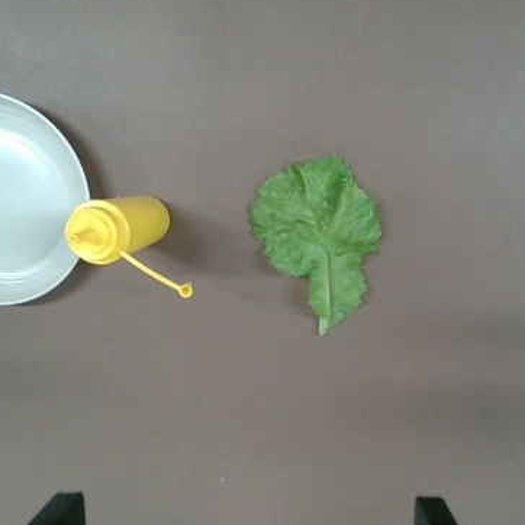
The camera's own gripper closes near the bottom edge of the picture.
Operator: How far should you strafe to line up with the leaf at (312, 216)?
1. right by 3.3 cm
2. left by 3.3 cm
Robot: 1
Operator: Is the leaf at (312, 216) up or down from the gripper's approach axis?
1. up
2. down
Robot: 1
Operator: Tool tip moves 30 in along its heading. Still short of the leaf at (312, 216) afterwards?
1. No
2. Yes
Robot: 1
